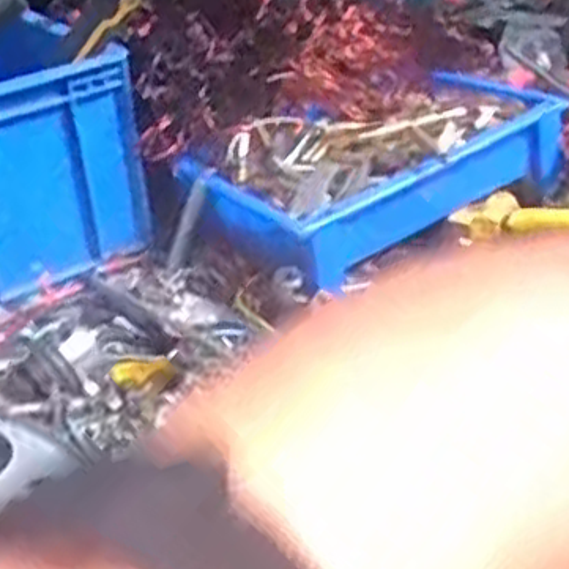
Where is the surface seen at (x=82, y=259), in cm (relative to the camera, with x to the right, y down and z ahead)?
(-16.7, -2.1, 84.9)

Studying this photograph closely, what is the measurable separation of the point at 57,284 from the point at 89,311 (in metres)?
0.06

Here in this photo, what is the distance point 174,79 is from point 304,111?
0.14 m

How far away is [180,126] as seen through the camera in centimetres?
86.0

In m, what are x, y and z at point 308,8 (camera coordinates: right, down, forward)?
(0.022, -0.253, 0.927)

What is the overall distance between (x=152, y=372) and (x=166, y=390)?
17 millimetres

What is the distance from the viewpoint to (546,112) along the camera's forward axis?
885 mm

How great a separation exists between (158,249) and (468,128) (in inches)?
11.69

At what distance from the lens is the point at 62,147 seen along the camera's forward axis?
0.81 m

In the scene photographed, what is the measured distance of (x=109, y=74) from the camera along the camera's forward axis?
2.630 feet

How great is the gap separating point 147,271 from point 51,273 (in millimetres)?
78

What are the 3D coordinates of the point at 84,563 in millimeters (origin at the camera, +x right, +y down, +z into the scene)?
(-25, 34, 127)

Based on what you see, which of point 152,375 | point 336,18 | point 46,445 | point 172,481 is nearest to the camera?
point 172,481

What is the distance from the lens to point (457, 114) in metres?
0.91

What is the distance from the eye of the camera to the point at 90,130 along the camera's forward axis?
0.81m

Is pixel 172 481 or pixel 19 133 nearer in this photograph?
pixel 172 481

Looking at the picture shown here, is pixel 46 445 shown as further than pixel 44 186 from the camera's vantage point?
No

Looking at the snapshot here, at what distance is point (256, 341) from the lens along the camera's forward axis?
2.592ft

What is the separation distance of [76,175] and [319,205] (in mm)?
197

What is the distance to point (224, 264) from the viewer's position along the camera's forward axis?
870mm

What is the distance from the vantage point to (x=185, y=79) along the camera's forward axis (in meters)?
0.85

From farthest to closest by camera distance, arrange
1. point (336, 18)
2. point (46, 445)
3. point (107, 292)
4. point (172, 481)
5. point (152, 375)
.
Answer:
1. point (336, 18)
2. point (107, 292)
3. point (152, 375)
4. point (46, 445)
5. point (172, 481)

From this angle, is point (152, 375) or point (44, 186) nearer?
point (152, 375)
